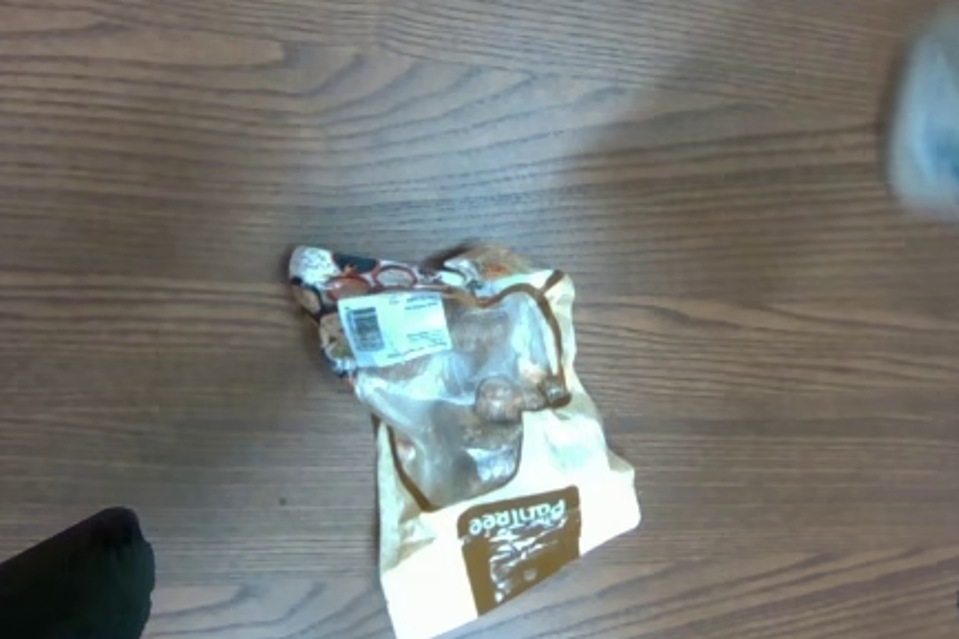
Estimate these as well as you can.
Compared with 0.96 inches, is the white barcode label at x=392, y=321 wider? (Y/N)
Y.
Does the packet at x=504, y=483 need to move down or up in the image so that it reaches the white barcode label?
Up.
